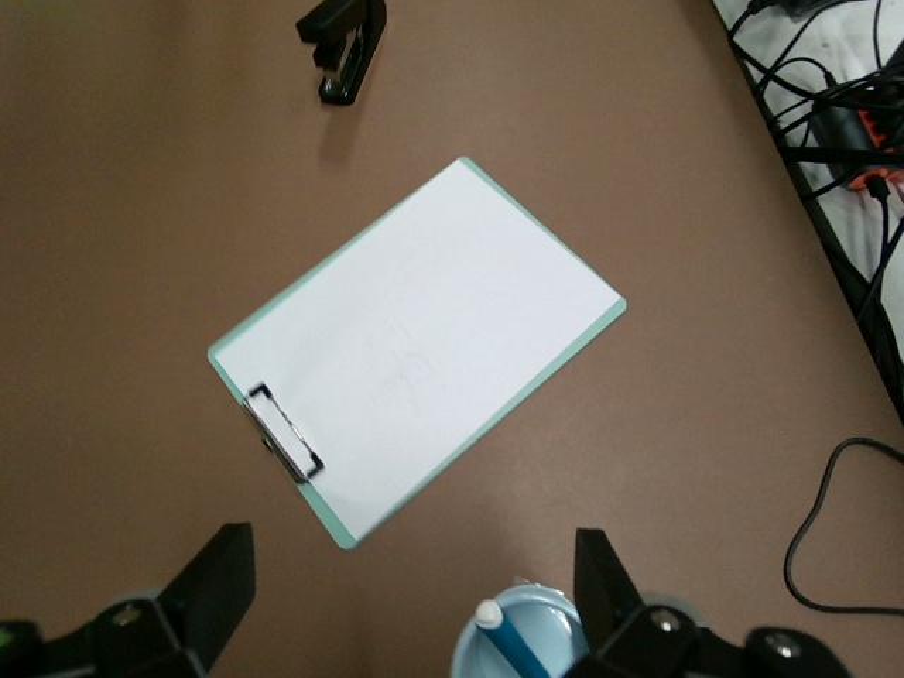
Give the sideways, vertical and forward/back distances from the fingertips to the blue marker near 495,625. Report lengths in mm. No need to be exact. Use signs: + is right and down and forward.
[33, 106, 115]

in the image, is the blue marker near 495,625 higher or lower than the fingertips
lower

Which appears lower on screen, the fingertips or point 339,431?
the fingertips

